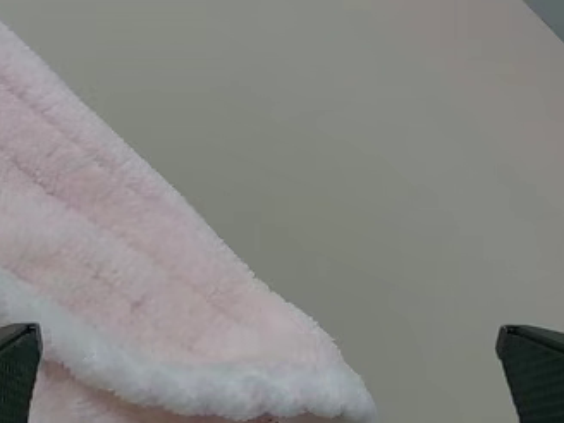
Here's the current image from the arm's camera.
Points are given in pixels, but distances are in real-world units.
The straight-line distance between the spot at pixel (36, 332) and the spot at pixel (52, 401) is 3 cm.
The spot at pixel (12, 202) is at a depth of 14 cm.
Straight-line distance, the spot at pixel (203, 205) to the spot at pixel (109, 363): 7 cm.
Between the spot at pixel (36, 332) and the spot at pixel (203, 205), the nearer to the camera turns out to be the spot at pixel (36, 332).
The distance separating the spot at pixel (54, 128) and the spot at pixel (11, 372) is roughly 8 cm.
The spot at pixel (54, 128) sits 15 cm from the camera.
